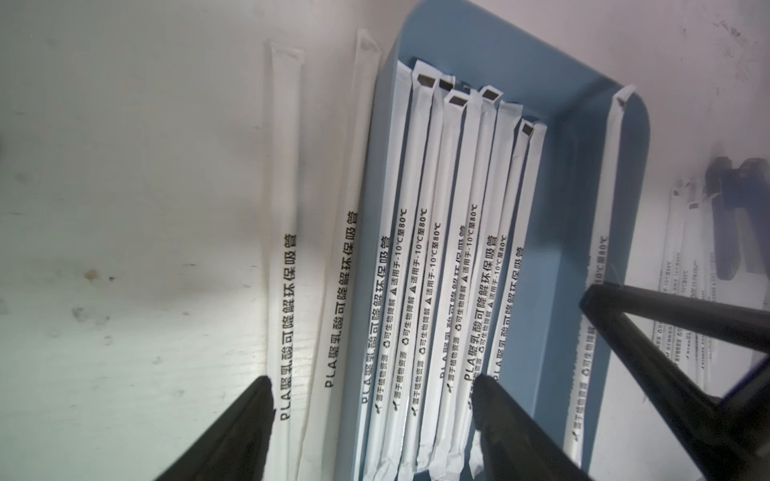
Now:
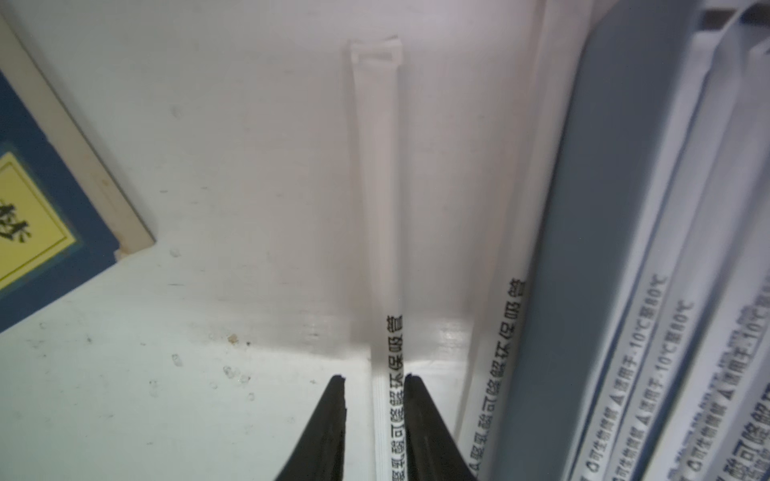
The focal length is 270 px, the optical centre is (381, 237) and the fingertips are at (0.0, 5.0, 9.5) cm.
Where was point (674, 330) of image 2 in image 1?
[434, 241]
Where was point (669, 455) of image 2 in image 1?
[443, 323]
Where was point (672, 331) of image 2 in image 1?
[434, 241]
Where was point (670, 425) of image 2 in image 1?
[440, 302]
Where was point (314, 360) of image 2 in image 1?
[187, 292]
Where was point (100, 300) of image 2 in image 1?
out of view
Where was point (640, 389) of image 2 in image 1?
[424, 280]
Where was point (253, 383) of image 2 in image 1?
[111, 324]
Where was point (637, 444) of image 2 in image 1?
[428, 319]
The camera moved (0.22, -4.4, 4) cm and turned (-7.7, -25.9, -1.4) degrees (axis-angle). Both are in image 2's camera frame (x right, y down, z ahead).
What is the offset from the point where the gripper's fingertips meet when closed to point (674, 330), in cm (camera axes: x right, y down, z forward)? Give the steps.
In image 1: (434, 241)
Lens distortion: small
Corrected for the turn = (434, 241) rotated by (7.7, 25.9, 1.4) degrees = (586, 204)
Disparity in y = 204 - 330 = -126 px
Pixels from centre = 204 - 237 = -33 px
Depth = (focal length * move down - pixels from centre * move ahead) / disparity = (270 * (-4.4) - (-33) * 4) / (-126) = (-1188 - (-132)) / (-126) = -1056 / (-126) = 8.4 cm
Right of the camera: about 9.2 cm
Down from the camera: about 2.7 cm
From the fingertips = (right, down, depth) - fingertips = (9.2, 2.7, 8.4) - (0.0, 5.0, 9.5) = (9.2, -2.3, -1.1) cm
Would the fingertips close on that exact spot? no
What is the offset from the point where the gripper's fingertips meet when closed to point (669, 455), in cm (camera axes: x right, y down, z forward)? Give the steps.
In image 1: (443, 323)
Lens distortion: small
Corrected for the turn = (443, 323) rotated by (7.7, 25.9, 1.4) degrees = (590, 303)
Disparity in y = 303 - 455 = -152 px
Pixels from centre = 303 - 237 = 66 px
Depth = (focal length * move down - pixels from centre * move ahead) / disparity = (270 * (-4.4) - 66 * 4) / (-152) = (-1188 - 264) / (-152) = -1452 / (-152) = 9.6 cm
Right of the camera: about 10.3 cm
Down from the camera: about 7.3 cm
From the fingertips = (right, down, depth) - fingertips = (10.3, 7.3, 9.6) - (0.0, 5.0, 9.5) = (10.3, 2.3, 0.1) cm
Would the fingertips close on that exact spot? no
